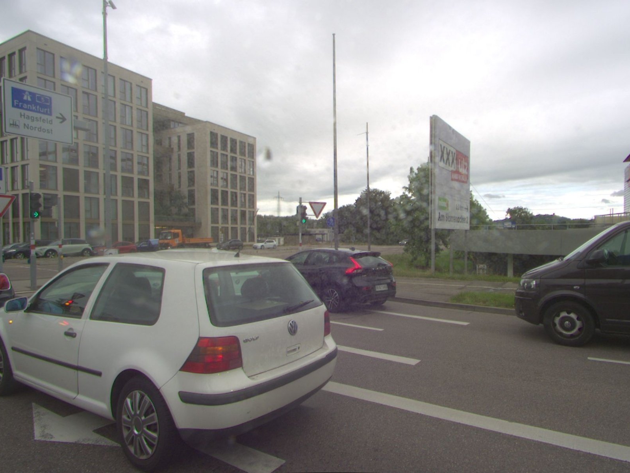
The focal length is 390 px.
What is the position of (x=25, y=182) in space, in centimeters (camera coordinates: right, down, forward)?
(-3740, -670, 5198)

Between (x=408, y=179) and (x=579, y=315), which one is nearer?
(x=579, y=315)

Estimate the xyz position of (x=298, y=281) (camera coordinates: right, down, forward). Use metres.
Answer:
(-0.15, 0.39, 3.50)

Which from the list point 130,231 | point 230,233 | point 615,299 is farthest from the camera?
point 230,233

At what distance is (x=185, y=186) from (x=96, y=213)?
2285 centimetres

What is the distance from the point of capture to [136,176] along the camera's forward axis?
6224 centimetres

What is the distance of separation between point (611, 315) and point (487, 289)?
6.00m

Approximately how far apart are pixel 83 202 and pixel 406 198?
45.7 m

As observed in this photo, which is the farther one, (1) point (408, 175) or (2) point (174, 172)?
(2) point (174, 172)

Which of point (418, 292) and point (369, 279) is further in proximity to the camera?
point (418, 292)

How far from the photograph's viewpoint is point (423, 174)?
30.1 m

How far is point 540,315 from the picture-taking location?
6011mm

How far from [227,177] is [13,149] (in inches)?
1360

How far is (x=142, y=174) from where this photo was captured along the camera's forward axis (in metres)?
63.4

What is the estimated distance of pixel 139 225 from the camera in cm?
6263

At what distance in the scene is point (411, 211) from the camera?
3134 cm

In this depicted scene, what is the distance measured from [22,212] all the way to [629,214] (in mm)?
82639

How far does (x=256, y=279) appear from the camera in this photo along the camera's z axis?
3383 mm

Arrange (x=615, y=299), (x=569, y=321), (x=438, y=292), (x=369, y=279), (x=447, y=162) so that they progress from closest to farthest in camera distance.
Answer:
1. (x=615, y=299)
2. (x=569, y=321)
3. (x=369, y=279)
4. (x=438, y=292)
5. (x=447, y=162)

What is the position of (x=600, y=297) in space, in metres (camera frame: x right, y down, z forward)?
(4.22, 0.86, 5.52)

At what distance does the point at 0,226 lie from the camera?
185 feet

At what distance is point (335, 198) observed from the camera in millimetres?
19546

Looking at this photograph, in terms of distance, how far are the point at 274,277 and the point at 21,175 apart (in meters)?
61.7
